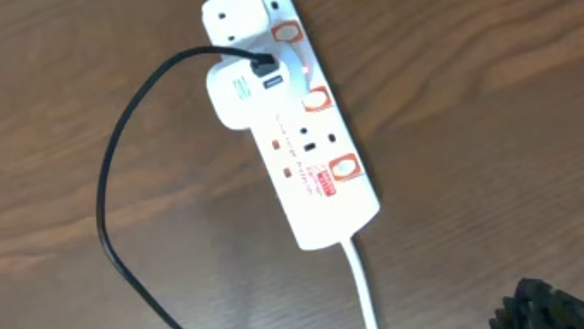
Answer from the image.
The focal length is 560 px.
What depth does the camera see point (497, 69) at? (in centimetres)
43.8
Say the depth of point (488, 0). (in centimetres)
43.9
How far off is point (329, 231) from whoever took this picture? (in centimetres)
41.6
